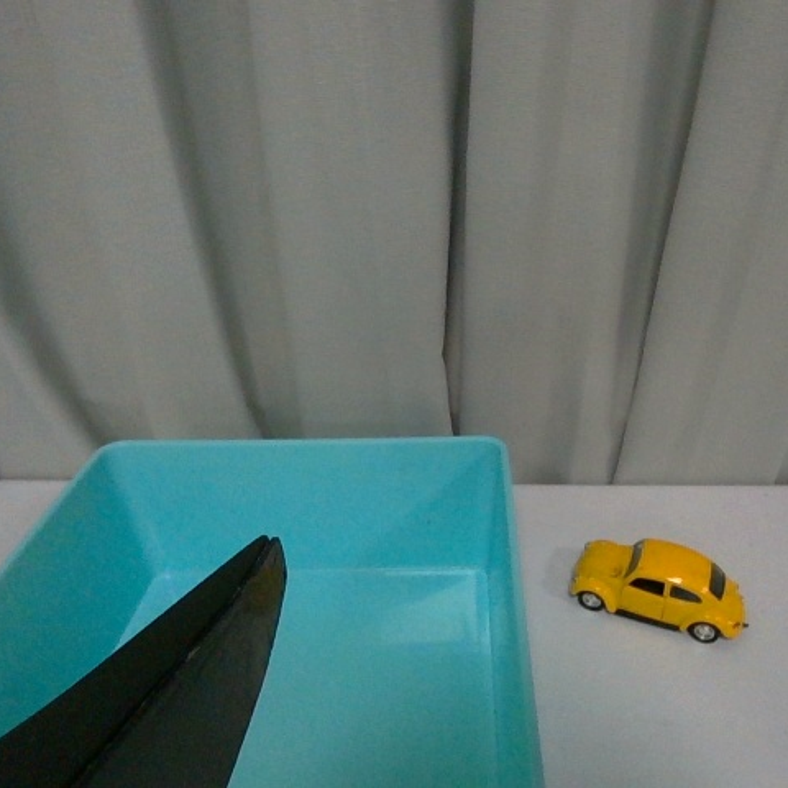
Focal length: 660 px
vertical aim offset for the toy @ (662, 588), gripper frame: down 22.2 centimeters
the toy @ (662, 588) left or right of hand: right
fingertip plane to the toy @ (662, 588): 20.6 centimeters
fingertip-to-teal box @ (509, 542) distance: 22.4 centimeters
